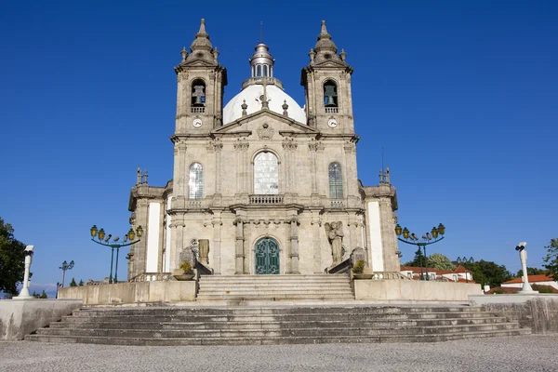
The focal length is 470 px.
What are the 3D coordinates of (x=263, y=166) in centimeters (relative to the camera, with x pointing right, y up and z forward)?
(-106, 138, 3244)

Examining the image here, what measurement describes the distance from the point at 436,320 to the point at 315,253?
699 inches

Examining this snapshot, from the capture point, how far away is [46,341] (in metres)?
12.8

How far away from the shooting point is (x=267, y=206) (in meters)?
30.4

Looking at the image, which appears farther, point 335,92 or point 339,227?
point 335,92

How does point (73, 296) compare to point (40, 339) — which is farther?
point (73, 296)

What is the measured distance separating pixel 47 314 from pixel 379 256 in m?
24.8

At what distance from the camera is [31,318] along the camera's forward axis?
13.6 metres

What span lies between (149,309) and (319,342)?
5222 mm

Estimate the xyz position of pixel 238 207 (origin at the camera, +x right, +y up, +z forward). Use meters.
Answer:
(-2.60, -1.40, 30.08)

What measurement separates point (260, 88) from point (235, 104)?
11.4ft

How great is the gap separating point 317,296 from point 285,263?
9534 mm

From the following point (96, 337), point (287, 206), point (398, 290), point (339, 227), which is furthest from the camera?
point (287, 206)

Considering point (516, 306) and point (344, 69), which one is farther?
point (344, 69)

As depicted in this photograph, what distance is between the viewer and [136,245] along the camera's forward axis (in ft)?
115

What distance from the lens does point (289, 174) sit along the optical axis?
31891mm

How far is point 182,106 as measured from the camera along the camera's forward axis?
1323 inches

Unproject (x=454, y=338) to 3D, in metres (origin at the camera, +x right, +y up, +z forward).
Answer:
(4.39, -3.83, 11.73)

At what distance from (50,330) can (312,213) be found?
1965 centimetres

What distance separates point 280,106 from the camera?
49.5 metres

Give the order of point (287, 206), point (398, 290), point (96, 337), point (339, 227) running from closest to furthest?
point (96, 337)
point (398, 290)
point (339, 227)
point (287, 206)

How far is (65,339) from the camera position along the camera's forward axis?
12.5 m

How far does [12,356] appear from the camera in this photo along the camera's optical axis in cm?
977
